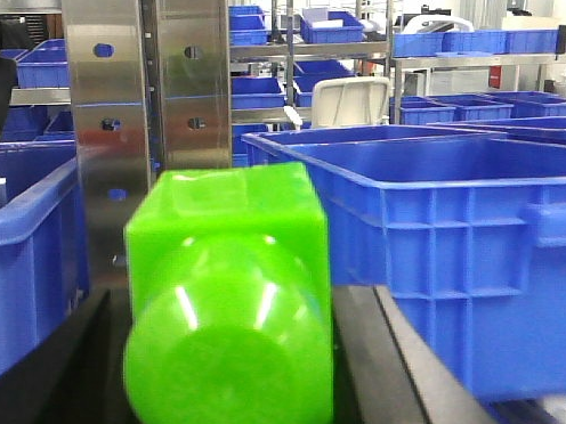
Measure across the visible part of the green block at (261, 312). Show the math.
Physical size ≈ 3.1 cm
Edge pixels: (132, 312), (331, 312)
Size in pixels = 331 − 132 = 199 px
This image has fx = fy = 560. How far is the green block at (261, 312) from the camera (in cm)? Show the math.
Distance = focal length × physical size ÷ size in pixels = 560 × 3.1 ÷ 199 = 8.7 cm
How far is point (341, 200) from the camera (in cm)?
44.8
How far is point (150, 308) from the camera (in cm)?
8.2
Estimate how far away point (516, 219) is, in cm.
37.1
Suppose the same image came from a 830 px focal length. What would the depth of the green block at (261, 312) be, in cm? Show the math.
Distance = focal length × physical size ÷ size in pixels = 830 × 3.1 ÷ 199 = 12.9 cm
